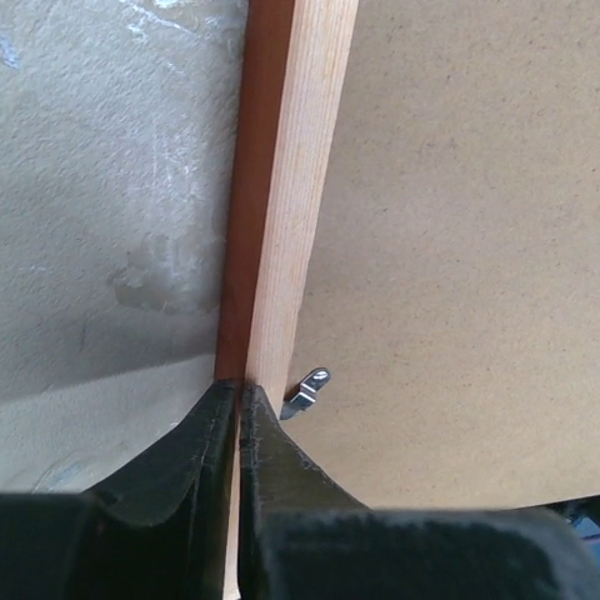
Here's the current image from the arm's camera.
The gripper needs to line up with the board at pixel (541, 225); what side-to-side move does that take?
About 11.1 centimeters right, I think.
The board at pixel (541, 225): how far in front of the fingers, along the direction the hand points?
About 7.5 centimeters along the axis.
